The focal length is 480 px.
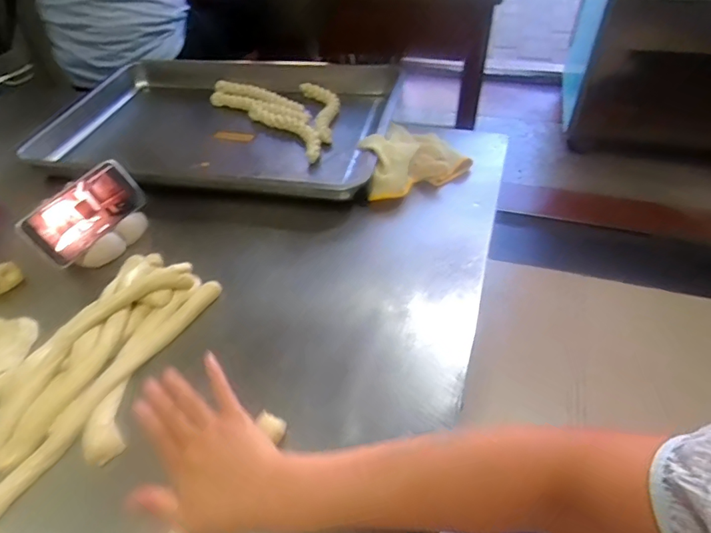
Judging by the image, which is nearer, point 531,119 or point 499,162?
point 499,162

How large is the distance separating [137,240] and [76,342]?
20.6 cm

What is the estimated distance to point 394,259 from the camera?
2.093 feet

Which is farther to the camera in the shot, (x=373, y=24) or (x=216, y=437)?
(x=373, y=24)

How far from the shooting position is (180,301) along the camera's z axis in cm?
54.8

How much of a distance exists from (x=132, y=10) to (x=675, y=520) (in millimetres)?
1376

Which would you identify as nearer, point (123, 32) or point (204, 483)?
point (204, 483)

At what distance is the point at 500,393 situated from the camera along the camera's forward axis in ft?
5.18

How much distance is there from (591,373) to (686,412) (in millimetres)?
290

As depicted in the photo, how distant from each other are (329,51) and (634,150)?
106.0 cm

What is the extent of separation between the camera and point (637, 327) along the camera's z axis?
1.46 metres

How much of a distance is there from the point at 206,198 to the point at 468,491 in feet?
1.78

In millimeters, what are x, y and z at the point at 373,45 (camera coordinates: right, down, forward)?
(48, -611, 1339)

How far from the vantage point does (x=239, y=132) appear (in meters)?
0.83

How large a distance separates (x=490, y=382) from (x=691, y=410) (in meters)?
0.59

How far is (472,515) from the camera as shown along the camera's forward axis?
1.130 feet

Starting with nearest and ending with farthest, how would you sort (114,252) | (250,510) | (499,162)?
(250,510)
(114,252)
(499,162)

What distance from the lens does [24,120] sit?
1.08 m

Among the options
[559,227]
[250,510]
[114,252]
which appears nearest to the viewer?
[250,510]

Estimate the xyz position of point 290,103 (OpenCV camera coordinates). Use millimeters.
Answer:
(-118, -295, 869)

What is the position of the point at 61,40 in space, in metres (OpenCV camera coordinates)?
(-0.738, -0.568, 1.174)

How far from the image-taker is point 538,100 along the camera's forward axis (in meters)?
2.21

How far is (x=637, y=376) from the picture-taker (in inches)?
59.72
